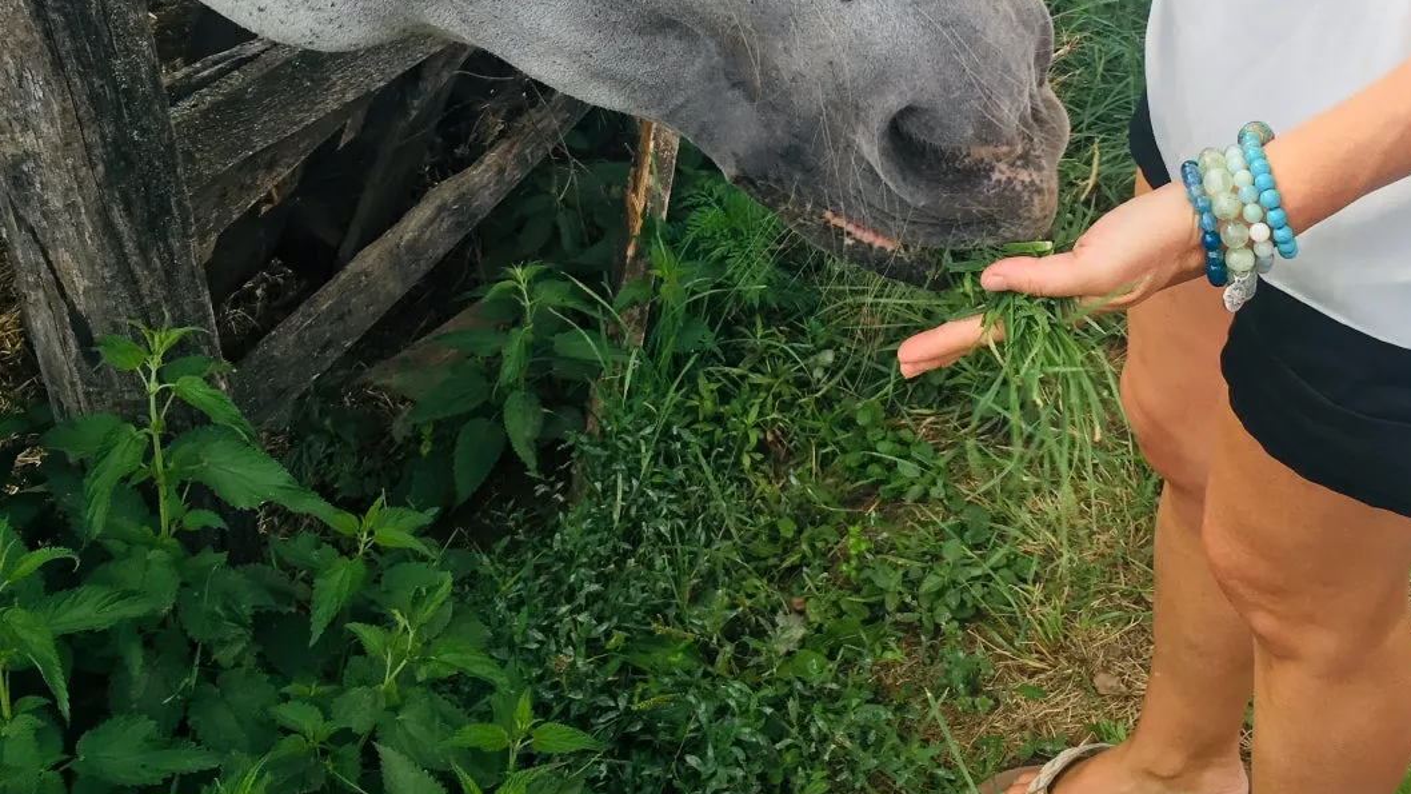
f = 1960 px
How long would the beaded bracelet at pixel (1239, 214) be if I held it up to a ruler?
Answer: 77 mm
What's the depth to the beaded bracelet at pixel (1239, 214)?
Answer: 842 mm
